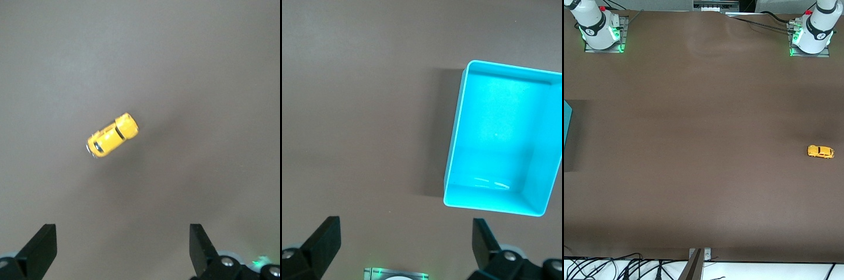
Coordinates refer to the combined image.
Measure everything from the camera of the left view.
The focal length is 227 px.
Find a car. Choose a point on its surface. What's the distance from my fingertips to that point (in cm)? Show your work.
Where the fingertips would meet: at (123, 227), depth ≈ 16.4 cm
Car: at (113, 135), depth ≈ 44.2 cm
Ahead = object depth - fingertip depth = 44.2 - 16.4 = 27.8 cm
Right of the fingertips ≈ -3.7 cm
Down from the fingertips ≈ -7.7 cm
Total distance = √(ahead² + right² + down²) = √(27.8² + (-3.7)² + (-7.7)²) = 29.1 cm
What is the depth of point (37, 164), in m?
0.462
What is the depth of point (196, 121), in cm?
48.8
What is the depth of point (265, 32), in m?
0.468
